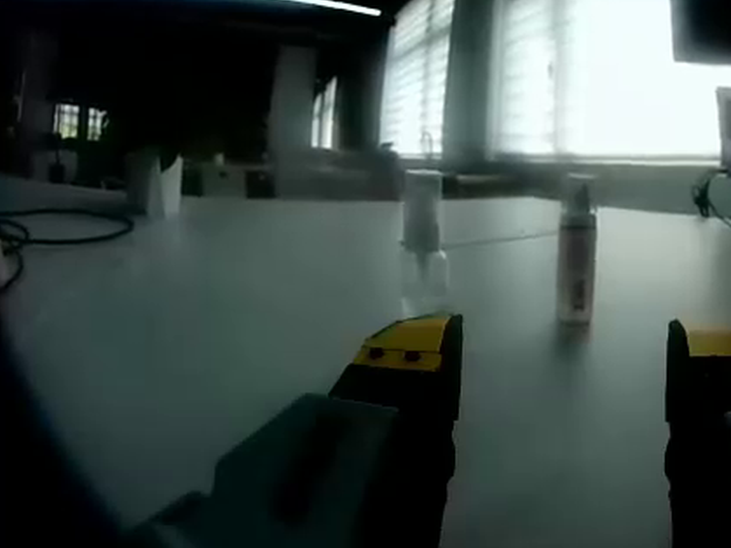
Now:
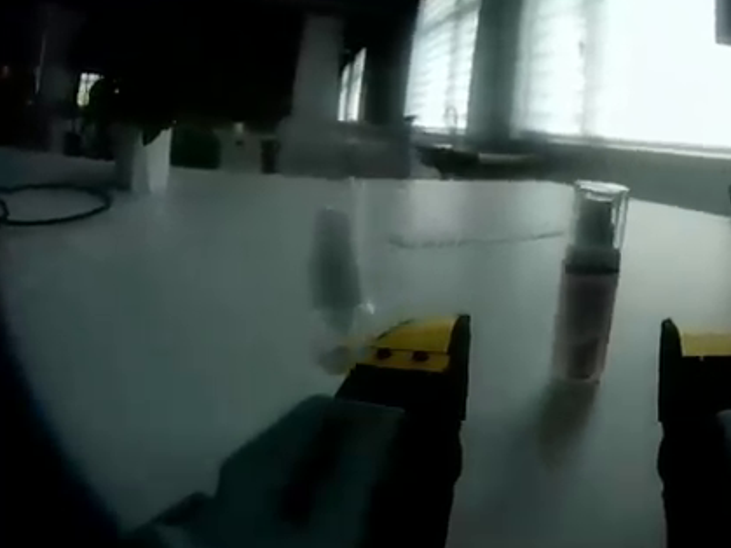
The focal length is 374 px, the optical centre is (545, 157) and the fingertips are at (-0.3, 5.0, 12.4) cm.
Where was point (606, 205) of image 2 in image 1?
[587, 182]
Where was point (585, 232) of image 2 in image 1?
[574, 200]
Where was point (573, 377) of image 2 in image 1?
[570, 313]
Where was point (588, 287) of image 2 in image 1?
[578, 242]
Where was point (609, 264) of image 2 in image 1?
[591, 224]
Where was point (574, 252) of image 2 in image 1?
[567, 220]
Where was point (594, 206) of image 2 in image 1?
[577, 184]
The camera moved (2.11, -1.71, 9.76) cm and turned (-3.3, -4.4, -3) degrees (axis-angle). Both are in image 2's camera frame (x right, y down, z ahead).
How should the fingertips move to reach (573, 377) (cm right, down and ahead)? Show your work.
Same point in image 1: (570, 313)
Lens distortion: too large to triangulate
Estimated depth ≈ 18.3 cm
Right of the camera ≈ 1.6 cm
Down from the camera ≈ 12.4 cm
Offset = (right, down, depth) - fingertips = (1.6, 12.4, 18.3) - (-0.3, 5.0, 12.4) = (1.9, 7.4, 5.9) cm
Between the fingers? no
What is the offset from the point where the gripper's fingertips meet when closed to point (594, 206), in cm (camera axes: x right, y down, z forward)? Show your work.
Same point in image 1: (577, 184)
Lens distortion: small
With the camera's turn undone = (577, 184) rotated by (3.3, 4.4, 3) degrees = (605, 165)
Parallax in y = 165 - 206 = -41 px
Pixels from centre = 165 - 157 = 8 px
Depth = (focal length · move down - pixels from centre · move ahead) / parallax = (374 · (-1.71) - 8 · 9.76) / (-41) = (-639.54 - 78.08) / (-41) = -717.62 / (-41) = 17.5 cm
Right of the camera = (x - centre x) · depth / focal length = (594 - 545) · 17.5 / 374 = 2.3 cm
Down from the camera = (y - centre y) · depth / focal length = (206 - 157) · 17.5 / 374 = 2.3 cm
Offset = (right, down, depth) - fingertips = (2.3, 2.3, 17.5) - (-0.3, 5.0, 12.4) = (2.6, -2.7, 5.1) cm
Between the fingers? no
